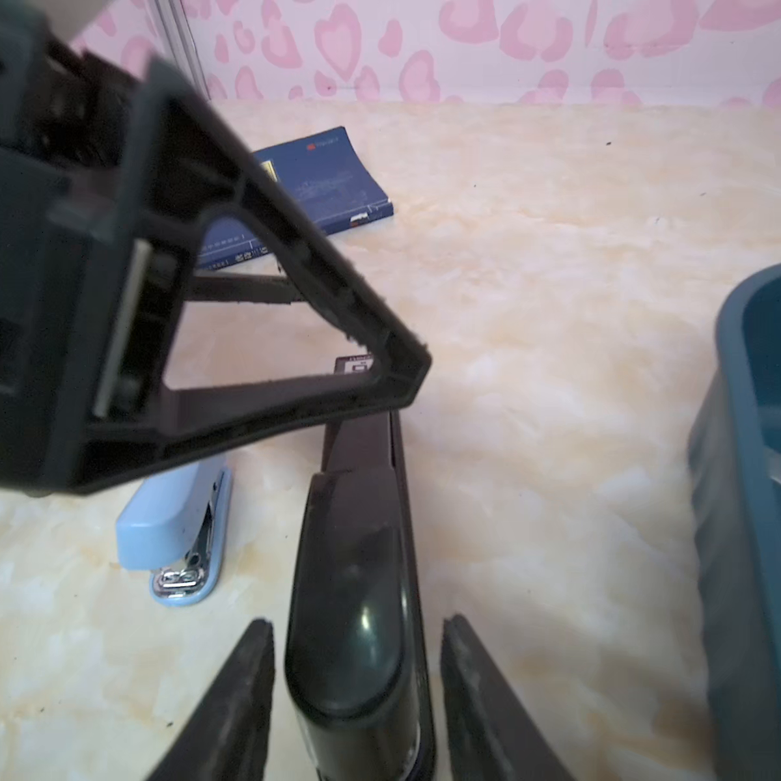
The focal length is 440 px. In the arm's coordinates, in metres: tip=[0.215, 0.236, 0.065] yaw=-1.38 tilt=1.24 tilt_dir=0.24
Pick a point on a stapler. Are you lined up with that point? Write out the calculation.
Stapler: pixel (172, 519)
Going straight down, the gripper lands at: (382, 709)
Error right in the picture: about -0.068 m
Error up in the picture: about 0.049 m
Picture right, in the arm's axes = (cos(yaw), sin(yaw)) = (cos(-1.38), sin(-1.38)) = (0.190, -0.982)
Picture up, in the arm's axes = (-sin(yaw), cos(yaw)) = (0.982, 0.190)
Move = error right * picture right + error up * picture up = -0.068 * (0.190, -0.982) + 0.049 * (0.982, 0.190) = (0.035, 0.076) m
New position = tip + move = (0.215, 0.236) + (0.035, 0.076) = (0.250, 0.312) m
Length of the move = sqrt(0.035^2 + 0.076^2) = 0.084 m
Lined up (within 0.02 m)? 0.084 >= 0.02, so no
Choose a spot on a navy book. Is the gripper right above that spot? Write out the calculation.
Navy book: pixel (315, 166)
Going straight down, the gripper lands at: (382, 709)
Error right in the picture: about -0.036 m
Error up in the picture: about 0.389 m
Picture right, in the arm's axes = (cos(yaw), sin(yaw)) = (cos(-1.38), sin(-1.38)) = (0.190, -0.982)
Picture up, in the arm's axes = (-sin(yaw), cos(yaw)) = (0.982, 0.190)
Move = error right * picture right + error up * picture up = -0.036 * (0.190, -0.982) + 0.389 * (0.982, 0.190) = (0.375, 0.109) m
New position = tip + move = (0.215, 0.236) + (0.375, 0.109) = (0.590, 0.345) m
Length of the move = sqrt(0.375^2 + 0.109^2) = 0.391 m
Lined up (within 0.02 m)? 0.391 >= 0.02, so no
